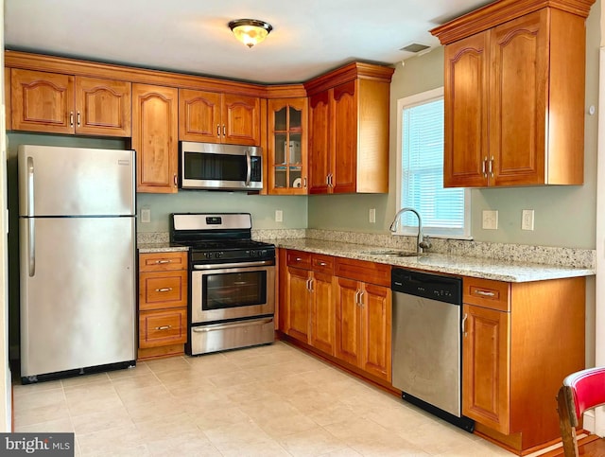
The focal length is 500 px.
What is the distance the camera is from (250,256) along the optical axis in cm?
436

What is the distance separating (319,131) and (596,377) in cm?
349

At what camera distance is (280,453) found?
2.52 m

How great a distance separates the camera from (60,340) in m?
3.56

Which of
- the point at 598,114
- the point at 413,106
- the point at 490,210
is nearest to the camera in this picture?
the point at 598,114

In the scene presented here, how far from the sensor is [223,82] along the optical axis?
14.7 feet

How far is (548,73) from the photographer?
2588mm

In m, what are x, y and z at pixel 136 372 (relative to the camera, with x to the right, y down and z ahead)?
(-1.25, 1.08, 3.78)

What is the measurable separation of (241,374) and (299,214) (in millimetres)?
2018

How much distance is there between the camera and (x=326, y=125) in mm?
4453

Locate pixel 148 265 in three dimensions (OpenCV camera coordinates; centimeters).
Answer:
(-122, 29, 399)

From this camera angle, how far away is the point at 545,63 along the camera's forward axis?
259 centimetres

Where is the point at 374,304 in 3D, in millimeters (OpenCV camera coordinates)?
(485, 507, 3375)

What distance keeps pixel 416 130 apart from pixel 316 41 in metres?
1.03

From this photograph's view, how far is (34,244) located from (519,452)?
323 centimetres

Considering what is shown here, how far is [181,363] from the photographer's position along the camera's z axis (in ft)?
13.1

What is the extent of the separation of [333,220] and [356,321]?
5.00 feet

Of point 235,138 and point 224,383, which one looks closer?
point 224,383

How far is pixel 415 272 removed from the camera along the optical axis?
2.99 m

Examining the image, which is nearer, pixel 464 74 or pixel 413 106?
pixel 464 74

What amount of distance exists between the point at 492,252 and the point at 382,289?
74 centimetres

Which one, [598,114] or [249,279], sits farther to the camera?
[249,279]

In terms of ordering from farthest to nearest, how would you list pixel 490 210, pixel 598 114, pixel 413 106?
pixel 413 106 → pixel 490 210 → pixel 598 114
